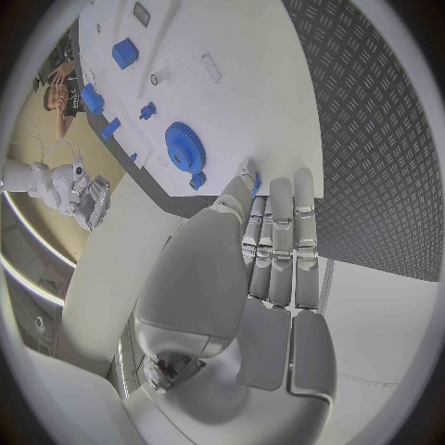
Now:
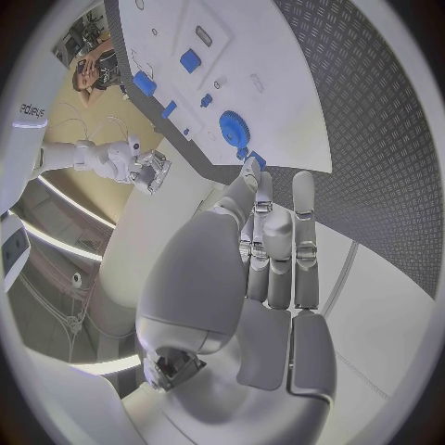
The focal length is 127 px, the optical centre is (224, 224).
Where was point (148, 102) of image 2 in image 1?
[98, 122]
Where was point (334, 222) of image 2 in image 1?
[319, 252]
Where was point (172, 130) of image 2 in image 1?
[124, 155]
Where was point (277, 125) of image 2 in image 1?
[244, 133]
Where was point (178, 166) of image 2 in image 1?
[138, 199]
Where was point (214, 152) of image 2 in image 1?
[168, 181]
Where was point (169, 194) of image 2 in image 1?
[130, 229]
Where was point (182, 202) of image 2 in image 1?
[144, 237]
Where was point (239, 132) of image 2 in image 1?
[190, 150]
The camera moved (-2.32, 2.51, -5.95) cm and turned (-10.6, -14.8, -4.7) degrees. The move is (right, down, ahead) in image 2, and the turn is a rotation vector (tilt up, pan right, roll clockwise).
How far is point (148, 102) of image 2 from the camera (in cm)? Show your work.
In image 1: (98, 122)
Lens distortion: too large to triangulate
Estimated depth: about 32.2 cm
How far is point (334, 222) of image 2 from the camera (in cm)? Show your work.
In image 1: (319, 252)
Lens distortion: too large to triangulate
Estimated depth: about 18.9 cm
